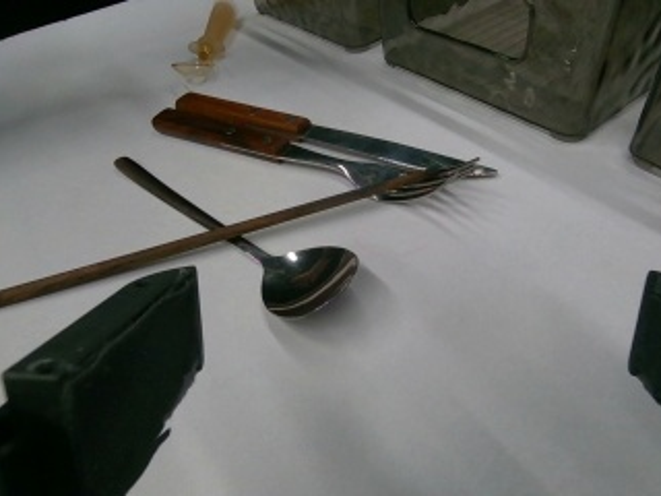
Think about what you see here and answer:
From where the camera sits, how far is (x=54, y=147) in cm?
30.0

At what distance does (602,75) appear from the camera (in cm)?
19.0

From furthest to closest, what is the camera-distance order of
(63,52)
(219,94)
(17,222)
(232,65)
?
1. (63,52)
2. (232,65)
3. (219,94)
4. (17,222)

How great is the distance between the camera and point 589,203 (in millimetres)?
184

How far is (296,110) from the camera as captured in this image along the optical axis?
0.915 feet

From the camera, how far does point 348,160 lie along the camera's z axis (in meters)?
0.233

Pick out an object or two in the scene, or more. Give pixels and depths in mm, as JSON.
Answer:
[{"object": "fork", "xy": [368, 176], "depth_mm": 218}, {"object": "spoon", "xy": [308, 277], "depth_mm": 168}, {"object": "wooden-handled knife", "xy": [273, 118], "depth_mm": 257}]

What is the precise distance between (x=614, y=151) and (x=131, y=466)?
225 mm

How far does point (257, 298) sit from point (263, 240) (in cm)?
3.2

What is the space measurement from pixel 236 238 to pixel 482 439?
0.133m

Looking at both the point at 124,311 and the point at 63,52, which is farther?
the point at 63,52

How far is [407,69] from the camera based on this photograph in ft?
0.933

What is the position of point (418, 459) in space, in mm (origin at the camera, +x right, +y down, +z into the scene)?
(26, 63, 131)

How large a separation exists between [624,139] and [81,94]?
36.2 centimetres

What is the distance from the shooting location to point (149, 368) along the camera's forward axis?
0.070 metres

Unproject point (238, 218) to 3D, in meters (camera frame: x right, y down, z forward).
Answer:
(-0.044, -0.014, 0.220)

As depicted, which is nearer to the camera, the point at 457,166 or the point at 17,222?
the point at 457,166

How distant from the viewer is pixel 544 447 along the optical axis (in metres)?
0.125
